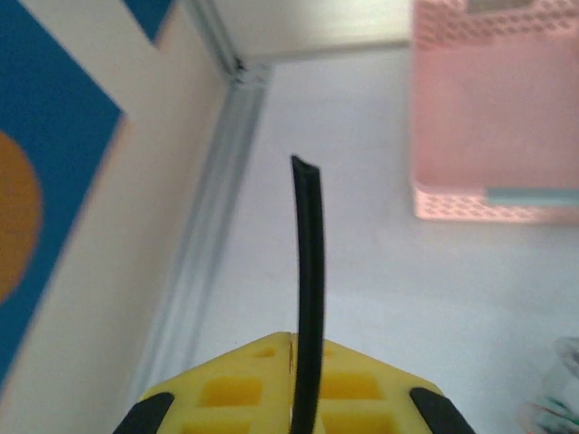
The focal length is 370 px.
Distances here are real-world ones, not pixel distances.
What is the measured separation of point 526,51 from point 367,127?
0.23 metres

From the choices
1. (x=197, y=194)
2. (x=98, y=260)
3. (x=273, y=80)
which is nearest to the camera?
(x=98, y=260)

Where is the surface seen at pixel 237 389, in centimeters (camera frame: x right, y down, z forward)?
(-1.0, 3.4, 7.3)

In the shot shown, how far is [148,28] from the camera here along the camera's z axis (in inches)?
17.94

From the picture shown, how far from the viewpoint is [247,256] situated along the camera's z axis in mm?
452

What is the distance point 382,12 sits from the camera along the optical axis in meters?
0.52

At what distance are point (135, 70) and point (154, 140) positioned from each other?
86 millimetres

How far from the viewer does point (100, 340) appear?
406mm

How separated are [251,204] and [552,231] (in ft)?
1.11

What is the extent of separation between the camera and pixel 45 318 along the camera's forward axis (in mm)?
341

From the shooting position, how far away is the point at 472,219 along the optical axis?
1.304ft

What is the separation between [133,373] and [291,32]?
535 mm

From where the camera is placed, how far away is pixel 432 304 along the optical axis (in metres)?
0.38

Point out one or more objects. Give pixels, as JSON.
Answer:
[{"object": "black strand", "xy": [309, 261]}]

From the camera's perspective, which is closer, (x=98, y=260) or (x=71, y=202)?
(x=71, y=202)

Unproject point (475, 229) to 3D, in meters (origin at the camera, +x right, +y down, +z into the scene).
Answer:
(0.201, 0.014, 0.401)

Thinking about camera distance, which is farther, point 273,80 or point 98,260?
point 273,80

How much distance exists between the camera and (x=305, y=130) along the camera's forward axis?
1.690ft
